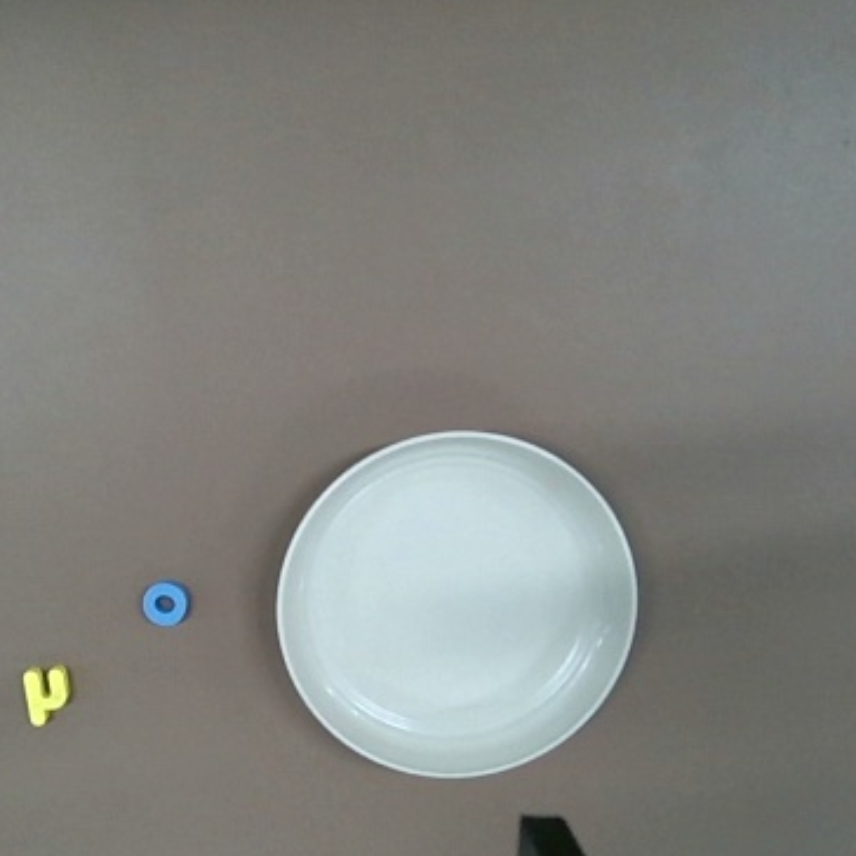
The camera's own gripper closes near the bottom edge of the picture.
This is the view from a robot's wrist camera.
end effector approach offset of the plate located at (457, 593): 0.353 metres.
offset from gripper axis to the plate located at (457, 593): Right: 0.093 metres, down: 0.032 metres.
